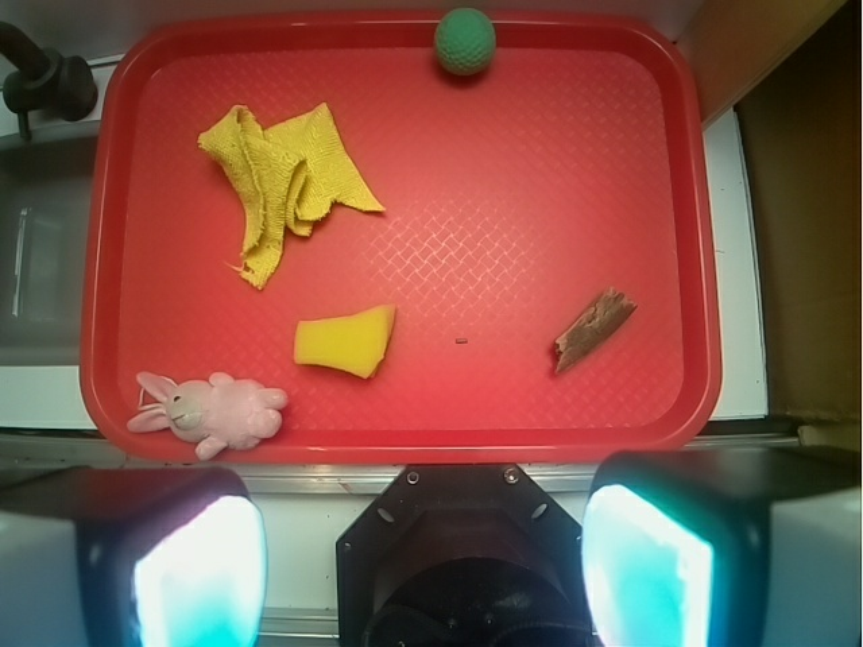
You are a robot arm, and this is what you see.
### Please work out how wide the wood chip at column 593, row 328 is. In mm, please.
23 millimetres

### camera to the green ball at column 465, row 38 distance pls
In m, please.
0.268 metres

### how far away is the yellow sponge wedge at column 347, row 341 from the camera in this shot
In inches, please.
10.7 inches

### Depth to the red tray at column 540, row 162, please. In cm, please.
29.2 centimetres

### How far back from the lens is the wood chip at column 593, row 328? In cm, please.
27.3 centimetres

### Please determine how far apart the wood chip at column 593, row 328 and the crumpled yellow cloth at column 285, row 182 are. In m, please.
0.211 metres

